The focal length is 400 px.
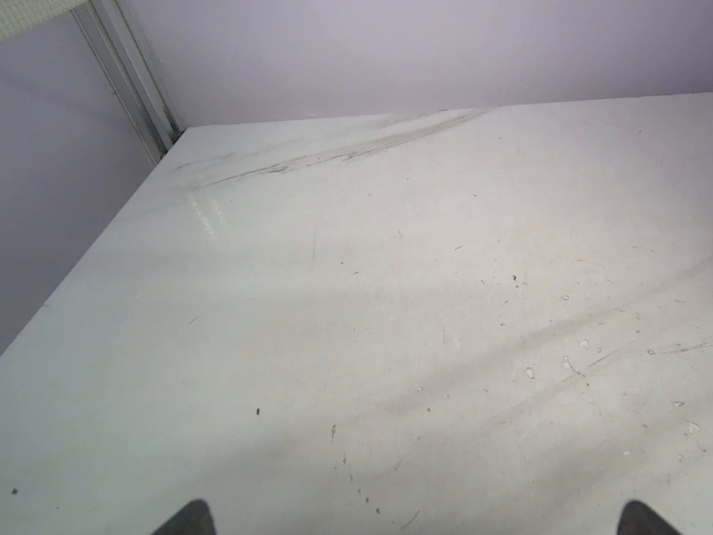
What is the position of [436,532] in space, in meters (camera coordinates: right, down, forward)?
(0.031, 0.095, 0.146)

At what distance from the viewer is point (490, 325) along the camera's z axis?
0.207 metres

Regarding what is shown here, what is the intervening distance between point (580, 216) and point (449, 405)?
160 mm

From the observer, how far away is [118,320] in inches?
10.50

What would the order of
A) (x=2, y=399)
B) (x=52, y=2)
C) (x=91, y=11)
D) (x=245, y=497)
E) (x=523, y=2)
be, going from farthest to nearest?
(x=91, y=11) → (x=523, y=2) → (x=2, y=399) → (x=52, y=2) → (x=245, y=497)

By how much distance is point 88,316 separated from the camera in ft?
0.900

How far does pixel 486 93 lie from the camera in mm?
402

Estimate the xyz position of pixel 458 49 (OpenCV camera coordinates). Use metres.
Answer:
(0.099, -0.192, 0.384)

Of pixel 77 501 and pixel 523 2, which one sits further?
pixel 523 2

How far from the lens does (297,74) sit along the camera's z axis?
42.9 cm

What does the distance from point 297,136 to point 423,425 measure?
302mm

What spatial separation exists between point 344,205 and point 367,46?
176 mm

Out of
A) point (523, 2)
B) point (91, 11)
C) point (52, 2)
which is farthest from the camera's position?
point (91, 11)

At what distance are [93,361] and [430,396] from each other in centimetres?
18.9

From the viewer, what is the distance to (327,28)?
396 mm

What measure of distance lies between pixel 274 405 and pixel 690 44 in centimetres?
45.3

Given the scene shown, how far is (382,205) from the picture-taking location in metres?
0.303

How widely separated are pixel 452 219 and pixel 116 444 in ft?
0.727

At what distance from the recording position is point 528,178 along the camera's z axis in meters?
0.293

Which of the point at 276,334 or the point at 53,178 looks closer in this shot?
the point at 276,334

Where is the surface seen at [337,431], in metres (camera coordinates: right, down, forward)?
(-0.008, 0.071, 0.184)

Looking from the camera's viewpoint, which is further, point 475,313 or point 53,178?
point 53,178

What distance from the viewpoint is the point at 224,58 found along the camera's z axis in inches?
17.03
